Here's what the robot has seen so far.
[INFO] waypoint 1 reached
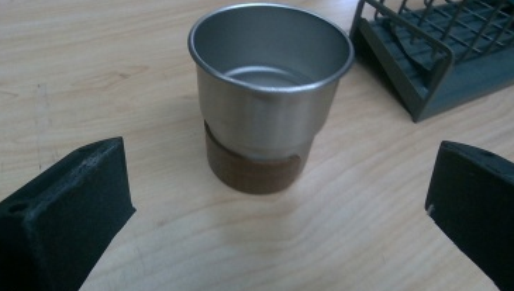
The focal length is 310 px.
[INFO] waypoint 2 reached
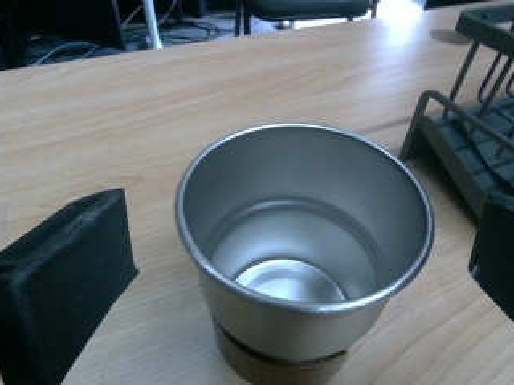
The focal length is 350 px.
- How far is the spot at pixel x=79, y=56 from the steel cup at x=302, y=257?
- 187 cm
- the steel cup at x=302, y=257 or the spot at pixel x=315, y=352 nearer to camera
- The spot at pixel x=315, y=352 sits closer.
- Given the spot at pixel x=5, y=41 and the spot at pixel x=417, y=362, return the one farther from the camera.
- Probably the spot at pixel x=5, y=41.
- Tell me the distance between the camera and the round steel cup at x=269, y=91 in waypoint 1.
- The camera is 12 cm from the round steel cup at x=269, y=91 in waypoint 1.
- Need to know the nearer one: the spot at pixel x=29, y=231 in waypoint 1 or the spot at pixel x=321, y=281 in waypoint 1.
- The spot at pixel x=29, y=231 in waypoint 1 is nearer.
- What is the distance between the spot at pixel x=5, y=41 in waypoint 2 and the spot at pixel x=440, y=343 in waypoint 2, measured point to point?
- I get 186 cm.
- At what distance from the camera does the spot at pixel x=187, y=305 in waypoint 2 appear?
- Its depth is about 17 cm.
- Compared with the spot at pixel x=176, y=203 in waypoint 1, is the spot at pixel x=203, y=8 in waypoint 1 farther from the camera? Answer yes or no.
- Yes
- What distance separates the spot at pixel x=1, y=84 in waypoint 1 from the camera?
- Depth: 24 cm.
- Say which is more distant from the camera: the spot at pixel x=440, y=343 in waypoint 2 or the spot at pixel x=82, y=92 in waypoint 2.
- The spot at pixel x=82, y=92 in waypoint 2 is farther.
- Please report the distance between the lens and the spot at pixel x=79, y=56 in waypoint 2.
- 169 cm, roughly.
